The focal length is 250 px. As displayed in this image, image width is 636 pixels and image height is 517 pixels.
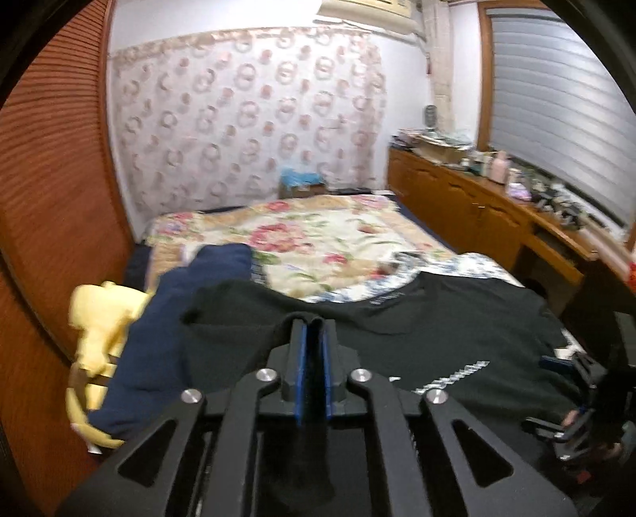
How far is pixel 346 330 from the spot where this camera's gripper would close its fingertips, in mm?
201

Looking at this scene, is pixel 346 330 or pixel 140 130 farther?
pixel 140 130

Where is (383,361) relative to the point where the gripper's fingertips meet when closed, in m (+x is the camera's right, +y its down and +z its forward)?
(0.087, 0.090, 0.157)

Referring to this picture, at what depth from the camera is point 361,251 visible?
1.00 meters

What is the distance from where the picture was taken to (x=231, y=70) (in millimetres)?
1327

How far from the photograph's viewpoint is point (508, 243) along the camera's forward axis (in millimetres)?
1116

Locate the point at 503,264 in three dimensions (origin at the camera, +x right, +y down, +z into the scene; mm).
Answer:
(1150, -1, 1182)

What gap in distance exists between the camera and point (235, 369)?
0.18m

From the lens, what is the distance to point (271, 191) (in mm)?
2008

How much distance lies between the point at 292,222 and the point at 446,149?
1255 millimetres

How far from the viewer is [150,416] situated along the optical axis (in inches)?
5.60

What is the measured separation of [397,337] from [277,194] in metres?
1.91

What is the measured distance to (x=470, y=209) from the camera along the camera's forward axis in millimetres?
1372

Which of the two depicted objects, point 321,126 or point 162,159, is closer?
point 162,159

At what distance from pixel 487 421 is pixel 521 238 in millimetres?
1302

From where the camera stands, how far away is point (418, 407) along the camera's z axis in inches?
2.43

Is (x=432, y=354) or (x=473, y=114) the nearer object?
(x=432, y=354)

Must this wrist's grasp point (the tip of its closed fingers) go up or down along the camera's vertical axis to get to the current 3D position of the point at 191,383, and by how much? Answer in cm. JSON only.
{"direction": "down", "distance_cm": 6.8}

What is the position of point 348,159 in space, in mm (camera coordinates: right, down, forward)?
(288, -927, 2009)

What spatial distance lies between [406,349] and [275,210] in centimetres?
114.1

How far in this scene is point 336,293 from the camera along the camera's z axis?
0.40 m

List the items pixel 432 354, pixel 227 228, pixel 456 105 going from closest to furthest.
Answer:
pixel 432 354 < pixel 227 228 < pixel 456 105

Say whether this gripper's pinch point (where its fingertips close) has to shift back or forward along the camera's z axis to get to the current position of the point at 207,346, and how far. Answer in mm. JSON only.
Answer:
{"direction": "forward", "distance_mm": 70}

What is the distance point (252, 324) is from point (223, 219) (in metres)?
1.13

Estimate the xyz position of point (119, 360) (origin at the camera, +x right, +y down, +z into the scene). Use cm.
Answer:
(-22.3, 10.9, 19.5)

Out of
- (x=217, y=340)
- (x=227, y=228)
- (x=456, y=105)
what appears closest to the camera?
(x=217, y=340)

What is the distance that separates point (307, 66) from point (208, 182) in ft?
4.11
